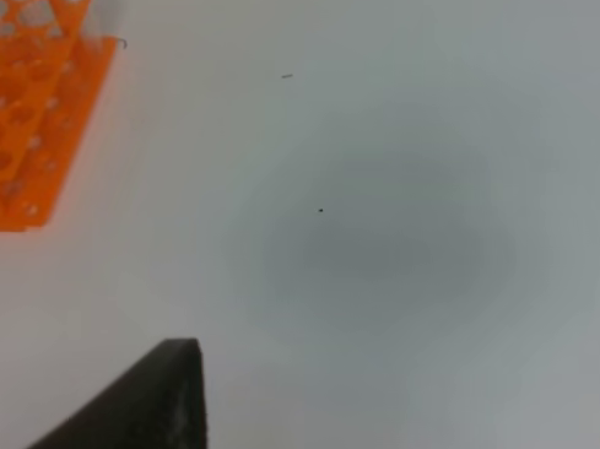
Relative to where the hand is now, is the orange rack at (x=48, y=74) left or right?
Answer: left
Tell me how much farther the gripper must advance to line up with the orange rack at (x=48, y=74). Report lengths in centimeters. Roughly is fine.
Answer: 37
